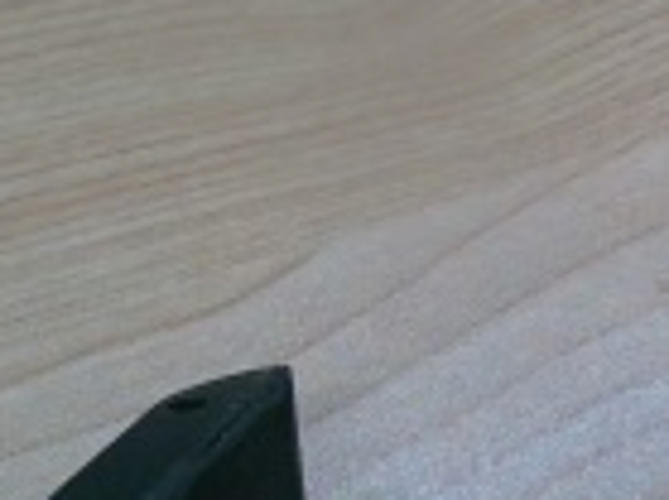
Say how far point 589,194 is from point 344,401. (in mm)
38 mm
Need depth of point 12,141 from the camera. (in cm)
14.7 cm
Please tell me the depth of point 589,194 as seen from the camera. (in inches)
4.9 in
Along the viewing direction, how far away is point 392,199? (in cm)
13.0 cm
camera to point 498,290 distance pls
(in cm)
11.9 cm
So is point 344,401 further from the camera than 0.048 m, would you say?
Yes
